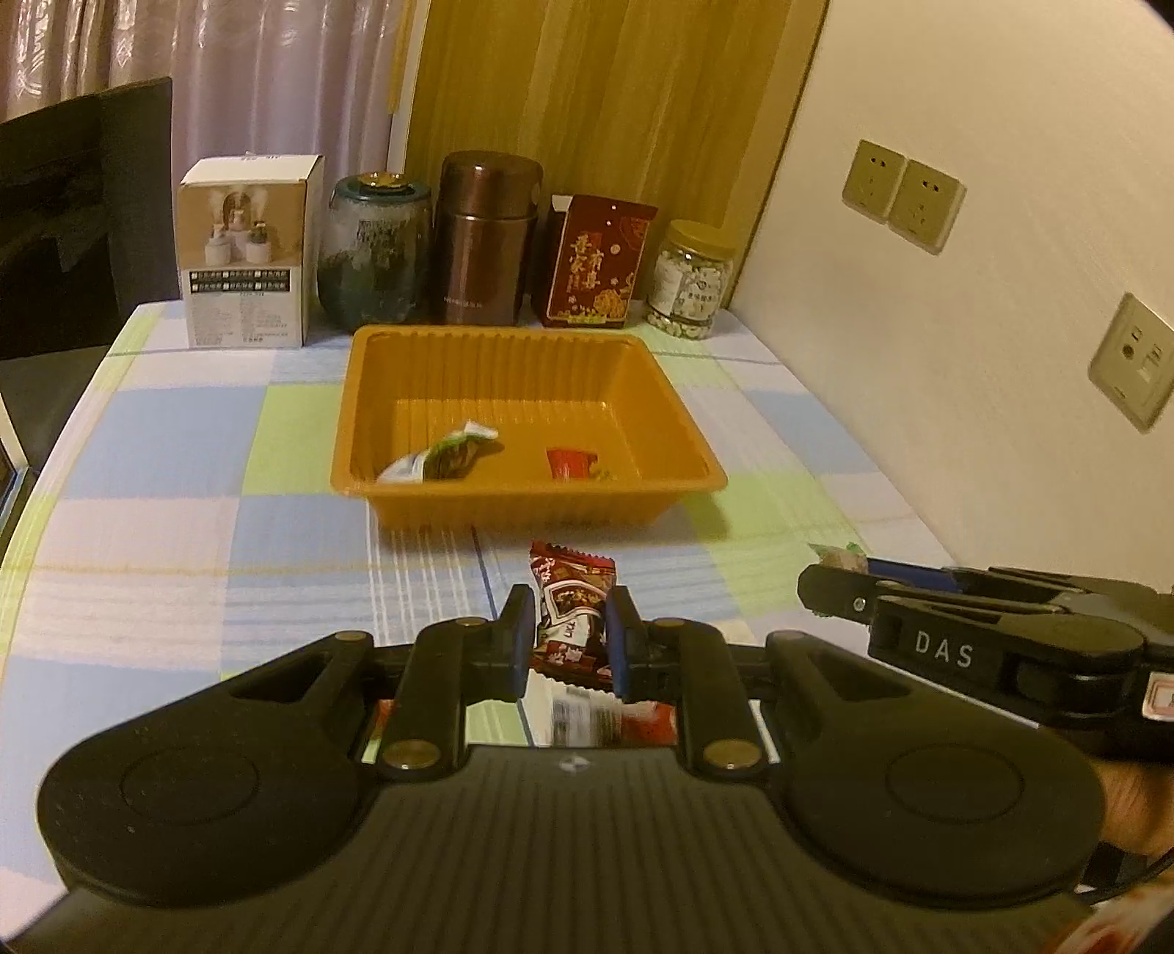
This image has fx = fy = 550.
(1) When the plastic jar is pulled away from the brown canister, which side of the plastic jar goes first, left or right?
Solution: Right
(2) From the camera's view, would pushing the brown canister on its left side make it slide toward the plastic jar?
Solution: Yes
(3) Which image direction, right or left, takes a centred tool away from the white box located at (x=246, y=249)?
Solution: Right
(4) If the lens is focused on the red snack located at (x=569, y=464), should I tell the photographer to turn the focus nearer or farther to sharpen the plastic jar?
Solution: Farther
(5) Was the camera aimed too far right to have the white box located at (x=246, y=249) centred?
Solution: Yes
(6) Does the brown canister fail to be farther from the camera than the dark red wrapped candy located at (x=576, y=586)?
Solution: No
